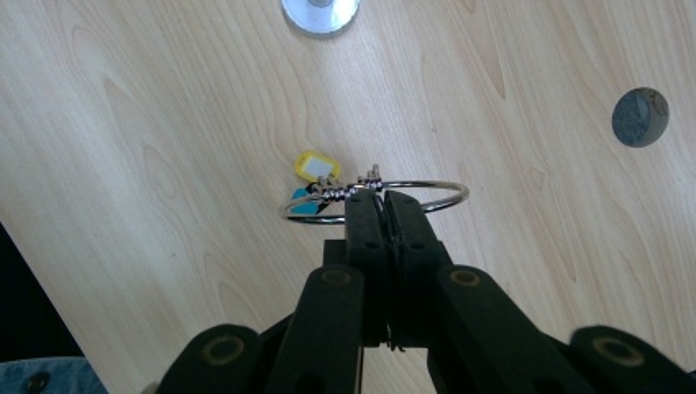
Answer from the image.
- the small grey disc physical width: 1.9 inches
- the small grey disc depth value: 12.1 inches
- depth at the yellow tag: 11.4 inches
